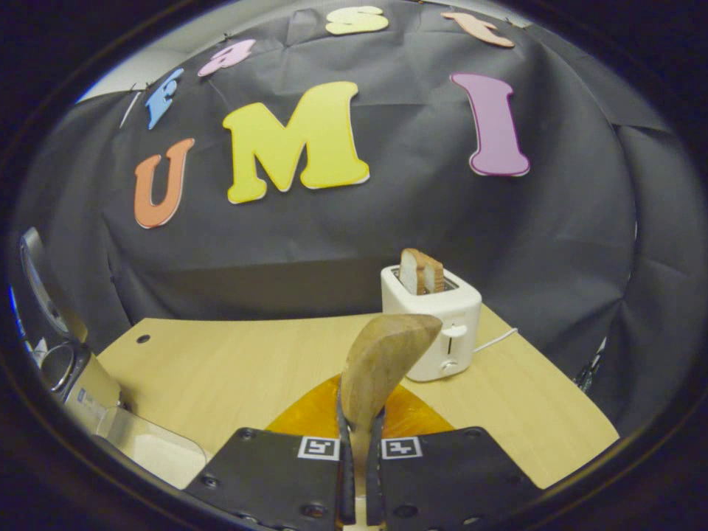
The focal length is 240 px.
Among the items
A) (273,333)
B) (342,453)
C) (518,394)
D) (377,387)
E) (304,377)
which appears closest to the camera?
(342,453)

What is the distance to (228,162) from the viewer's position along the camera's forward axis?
52.3cm

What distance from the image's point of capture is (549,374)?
10.70 inches

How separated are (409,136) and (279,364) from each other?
58.6cm

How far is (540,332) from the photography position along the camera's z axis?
1.676 feet

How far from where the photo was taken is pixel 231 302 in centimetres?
62.6

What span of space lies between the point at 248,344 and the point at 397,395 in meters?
0.488

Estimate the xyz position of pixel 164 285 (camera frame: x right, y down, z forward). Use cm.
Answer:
(-64.9, 5.6, 64.2)

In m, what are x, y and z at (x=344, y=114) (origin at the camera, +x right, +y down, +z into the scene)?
(-0.020, -0.386, 0.448)

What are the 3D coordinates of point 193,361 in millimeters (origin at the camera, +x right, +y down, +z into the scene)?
(-366, 236, 419)

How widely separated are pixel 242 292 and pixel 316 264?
0.779ft

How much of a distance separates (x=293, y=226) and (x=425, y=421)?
0.516 metres

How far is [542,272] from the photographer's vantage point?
478mm

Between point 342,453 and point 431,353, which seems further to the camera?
point 431,353

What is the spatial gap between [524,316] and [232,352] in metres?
0.734

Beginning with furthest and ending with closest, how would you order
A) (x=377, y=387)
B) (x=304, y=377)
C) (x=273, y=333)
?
1. (x=273, y=333)
2. (x=304, y=377)
3. (x=377, y=387)

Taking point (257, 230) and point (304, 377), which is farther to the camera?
point (257, 230)

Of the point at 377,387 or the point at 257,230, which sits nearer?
the point at 377,387

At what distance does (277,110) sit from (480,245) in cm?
61.0

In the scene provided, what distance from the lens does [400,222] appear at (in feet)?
1.637

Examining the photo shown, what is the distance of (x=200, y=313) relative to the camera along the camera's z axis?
0.660 m

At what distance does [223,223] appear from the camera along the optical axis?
560 millimetres

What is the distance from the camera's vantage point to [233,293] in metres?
0.613
